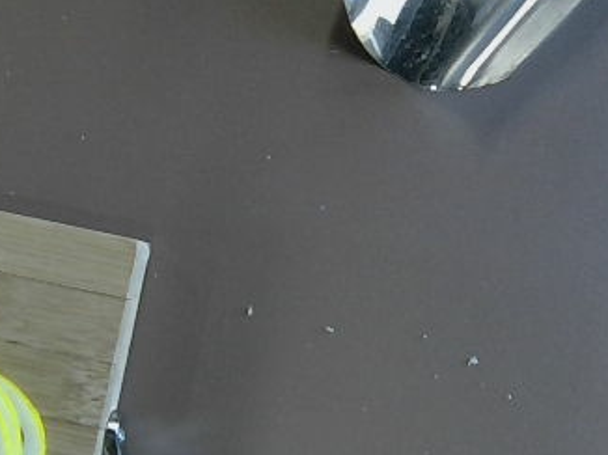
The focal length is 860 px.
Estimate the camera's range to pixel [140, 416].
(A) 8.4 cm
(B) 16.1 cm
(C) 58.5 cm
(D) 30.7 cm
D
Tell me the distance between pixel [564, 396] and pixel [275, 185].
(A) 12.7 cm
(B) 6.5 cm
A
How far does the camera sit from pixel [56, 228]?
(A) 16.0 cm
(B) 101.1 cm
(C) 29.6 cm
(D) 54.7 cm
C
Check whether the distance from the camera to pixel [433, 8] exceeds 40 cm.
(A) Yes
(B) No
B
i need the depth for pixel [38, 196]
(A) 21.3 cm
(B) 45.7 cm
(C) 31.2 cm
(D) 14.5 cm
C
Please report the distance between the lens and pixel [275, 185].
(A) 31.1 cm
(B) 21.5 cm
A
